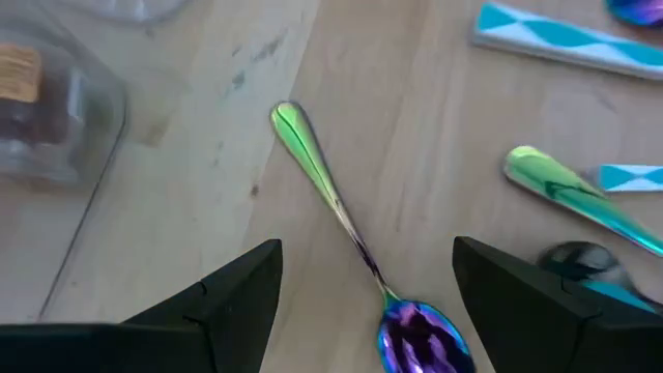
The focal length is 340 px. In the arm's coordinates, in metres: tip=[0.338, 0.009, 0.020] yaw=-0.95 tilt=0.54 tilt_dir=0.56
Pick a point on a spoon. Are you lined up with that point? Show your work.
Spoon: pixel (342, 219)
Going straight down, the gripper lands at: (357, 249)
Offset right in the image ~ -0.006 m
Offset up in the image ~ 0.012 m
Image right, in the arm's axes = (cos(yaw), sin(yaw)) = (cos(-0.95), sin(-0.95)) = (0.582, -0.813)
Image up, in the arm's axes = (-sin(yaw), cos(yaw)) = (0.813, 0.582)
Move = offset right * image right + offset up * image up = -0.006 * (0.582, -0.813) + 0.012 * (0.813, 0.582) = (0.006, 0.012) m
New position = tip + move = (0.338, 0.009) + (0.006, 0.012) = (0.344, 0.021) m
Length of the move = sqrt(0.006**2 + 0.012**2) = 0.013 m
Lined up (within 0.02 m)? 0.013 < 0.02, so yes
